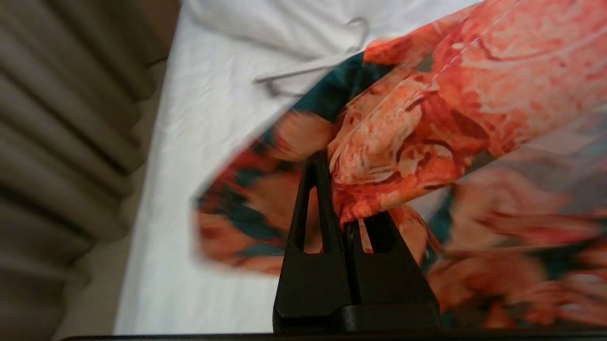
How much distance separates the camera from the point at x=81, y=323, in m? 1.191 m
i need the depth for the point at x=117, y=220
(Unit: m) 1.322 m
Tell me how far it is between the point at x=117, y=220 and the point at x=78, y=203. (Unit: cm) 21.4 cm
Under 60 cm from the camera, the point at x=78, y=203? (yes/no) no
